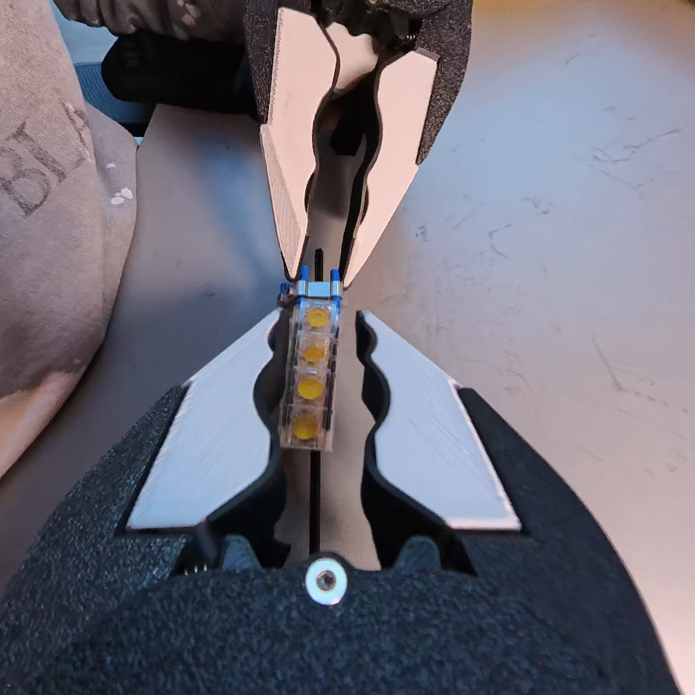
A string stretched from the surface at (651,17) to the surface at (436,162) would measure 202 millimeters.
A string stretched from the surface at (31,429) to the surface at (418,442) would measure 208 millimeters.
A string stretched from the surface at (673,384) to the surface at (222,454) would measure 210 millimeters.
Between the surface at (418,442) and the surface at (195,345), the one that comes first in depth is the surface at (418,442).
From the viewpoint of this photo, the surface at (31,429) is 178 millimeters away.
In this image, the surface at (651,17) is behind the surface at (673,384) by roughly 97 millimeters.
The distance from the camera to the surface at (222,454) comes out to 74 millimeters.
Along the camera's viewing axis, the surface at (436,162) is 240 millimeters out.
